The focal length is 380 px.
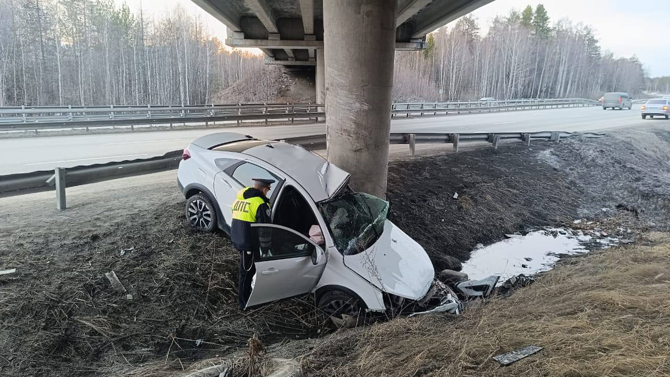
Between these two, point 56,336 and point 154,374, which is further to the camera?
point 56,336

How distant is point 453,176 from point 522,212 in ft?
7.42

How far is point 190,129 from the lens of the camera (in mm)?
21922

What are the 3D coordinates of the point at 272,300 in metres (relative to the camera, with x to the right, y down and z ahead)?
(-0.77, 1.39, 4.76)

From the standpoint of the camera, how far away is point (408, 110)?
3162cm

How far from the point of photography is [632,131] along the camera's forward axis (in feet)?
75.5

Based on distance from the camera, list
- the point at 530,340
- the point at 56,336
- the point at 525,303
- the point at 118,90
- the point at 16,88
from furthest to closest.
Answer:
the point at 118,90, the point at 16,88, the point at 525,303, the point at 56,336, the point at 530,340

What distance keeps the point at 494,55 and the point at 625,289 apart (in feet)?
229

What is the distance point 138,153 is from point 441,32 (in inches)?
2972

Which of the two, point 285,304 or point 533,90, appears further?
point 533,90

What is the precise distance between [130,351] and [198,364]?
1.18 meters

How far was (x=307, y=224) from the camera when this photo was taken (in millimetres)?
5133

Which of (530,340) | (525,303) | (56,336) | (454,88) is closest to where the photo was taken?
(530,340)

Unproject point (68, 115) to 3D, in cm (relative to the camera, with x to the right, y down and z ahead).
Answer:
(-1422, -388, 2052)

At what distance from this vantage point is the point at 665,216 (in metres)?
11.6

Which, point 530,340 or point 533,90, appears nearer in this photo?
point 530,340

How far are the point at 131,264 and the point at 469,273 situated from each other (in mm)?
6026

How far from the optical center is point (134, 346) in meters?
4.20

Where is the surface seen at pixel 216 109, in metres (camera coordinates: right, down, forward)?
(-8.28, -5.50, 26.80)

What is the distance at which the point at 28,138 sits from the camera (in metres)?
16.8

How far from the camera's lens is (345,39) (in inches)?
287

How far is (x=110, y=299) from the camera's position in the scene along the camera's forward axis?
471cm

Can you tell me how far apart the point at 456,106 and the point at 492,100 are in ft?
20.4
